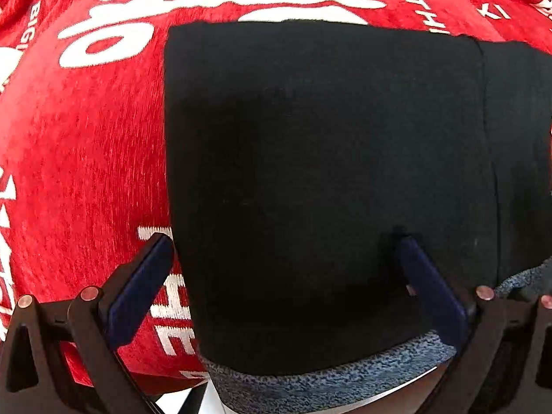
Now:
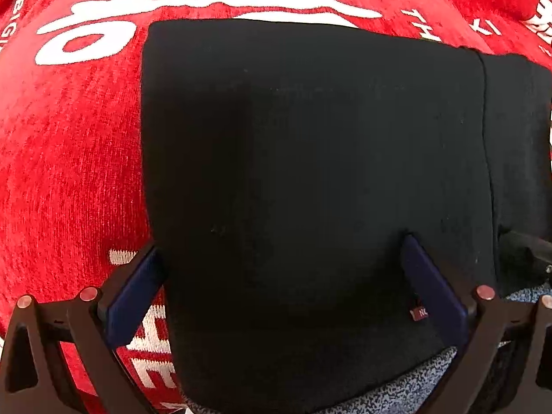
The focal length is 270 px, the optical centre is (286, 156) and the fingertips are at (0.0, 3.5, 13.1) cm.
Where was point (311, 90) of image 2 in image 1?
[318, 85]
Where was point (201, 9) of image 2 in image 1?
[213, 9]
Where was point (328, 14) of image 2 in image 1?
[332, 7]
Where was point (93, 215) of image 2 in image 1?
[123, 196]
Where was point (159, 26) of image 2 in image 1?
[176, 27]
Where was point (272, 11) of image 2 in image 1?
[279, 7]
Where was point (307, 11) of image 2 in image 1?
[312, 5]
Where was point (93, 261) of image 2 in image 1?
[123, 236]
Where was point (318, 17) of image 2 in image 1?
[323, 12]
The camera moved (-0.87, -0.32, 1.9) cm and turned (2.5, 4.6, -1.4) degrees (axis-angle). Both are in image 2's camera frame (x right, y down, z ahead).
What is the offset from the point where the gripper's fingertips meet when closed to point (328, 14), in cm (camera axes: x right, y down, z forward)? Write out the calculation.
Same point in image 1: (332, 7)
Lens distortion: too large to triangulate
Depth ≈ 22.8 cm
Right of the camera ≈ 3.9 cm
Down from the camera ≈ -13.4 cm
Offset = (right, down, depth) - fingertips = (3.9, -13.4, 22.8) - (0.0, 3.5, 13.1) = (3.9, -16.9, 9.7) cm
Is that point where the fingertips would close? no
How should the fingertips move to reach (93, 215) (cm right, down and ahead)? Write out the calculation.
Same point in image 1: (123, 196)
Lens distortion: too large to triangulate
Depth ≈ 11.9 cm
Right of the camera ≈ -10.7 cm
Down from the camera ≈ 3.3 cm
Offset = (right, down, depth) - fingertips = (-10.7, 3.3, 11.9) - (0.0, 3.5, 13.1) = (-10.7, -0.2, -1.2) cm
Is that point where the fingertips would close? no
